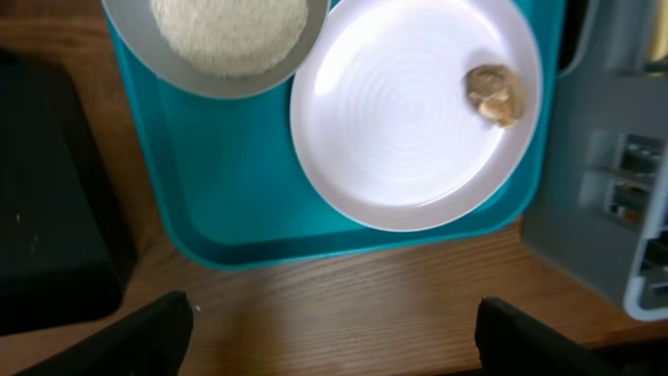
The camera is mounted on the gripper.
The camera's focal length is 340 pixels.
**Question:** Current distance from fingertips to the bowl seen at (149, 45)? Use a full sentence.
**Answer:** The separation between the fingertips and the bowl seen at (149, 45) measures 190 millimetres.

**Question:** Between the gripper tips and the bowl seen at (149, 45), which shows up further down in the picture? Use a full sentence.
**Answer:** The gripper tips are further down in the picture.

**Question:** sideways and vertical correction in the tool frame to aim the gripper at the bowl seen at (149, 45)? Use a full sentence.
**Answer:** The sideways and vertical offset from the gripper's axis to the bowl seen at (149, 45) is 108 millimetres left and 61 millimetres up.

